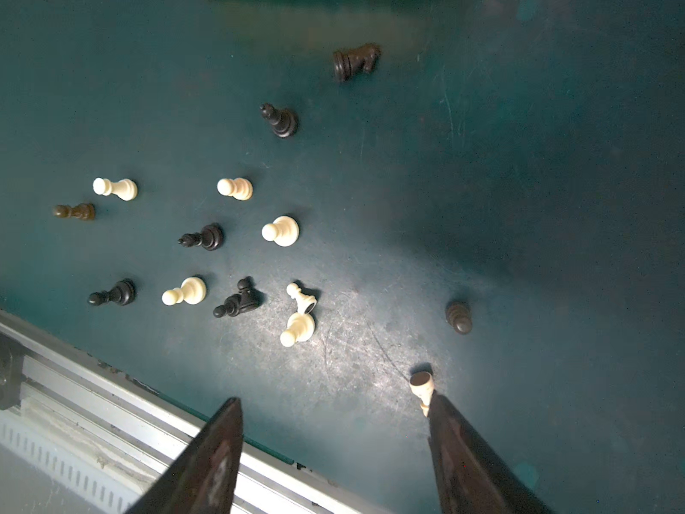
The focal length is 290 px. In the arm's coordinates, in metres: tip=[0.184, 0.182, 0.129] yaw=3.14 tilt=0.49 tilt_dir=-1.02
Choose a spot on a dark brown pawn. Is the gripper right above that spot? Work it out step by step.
Dark brown pawn: pixel (83, 211)
Where the gripper would land: (372, 318)
Gap right in the picture ~ -0.263 m
Gap up in the picture ~ 0.076 m
Picture right, in the arm's axes = (cos(yaw), sin(yaw)) = (cos(3.14), sin(3.14)) = (-1.000, 0.002)
Picture up, in the arm's axes = (-sin(yaw), cos(yaw)) = (-0.002, -1.000)
Move = gap right * picture right + gap up * picture up = -0.263 * (-1.000, 0.002) + 0.076 * (-0.002, -1.000) = (0.263, -0.077) m
Goal = tip + move = (0.184, 0.182) + (0.263, -0.077) = (0.447, 0.105) m
Distance to move = sqrt(0.263**2 + (-0.077)**2) = 0.274 m
Lined up (within 0.02 m)? 0.274 >= 0.02, so no
